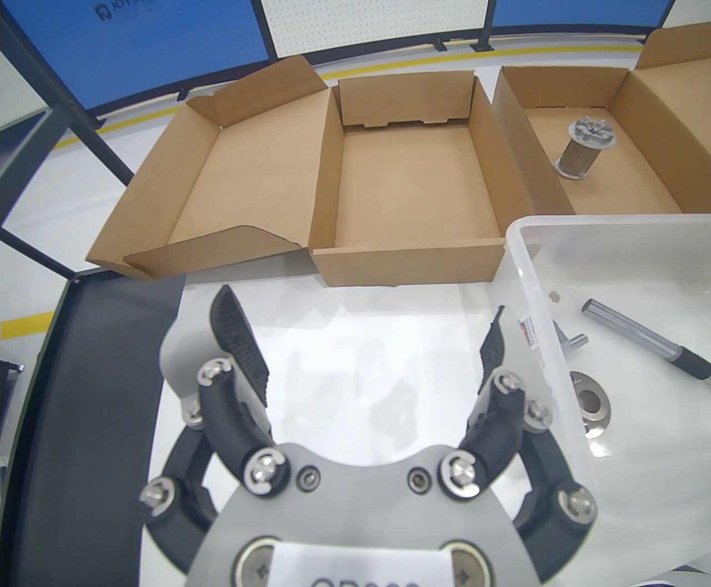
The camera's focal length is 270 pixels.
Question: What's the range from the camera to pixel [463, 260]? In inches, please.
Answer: 9.8 in

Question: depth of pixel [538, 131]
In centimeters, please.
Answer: 39.6 cm

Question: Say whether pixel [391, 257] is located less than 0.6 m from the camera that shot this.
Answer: yes

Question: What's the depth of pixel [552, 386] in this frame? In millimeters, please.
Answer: 161 mm

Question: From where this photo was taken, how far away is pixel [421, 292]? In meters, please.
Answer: 0.289 m

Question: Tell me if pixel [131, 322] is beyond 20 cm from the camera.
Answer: yes

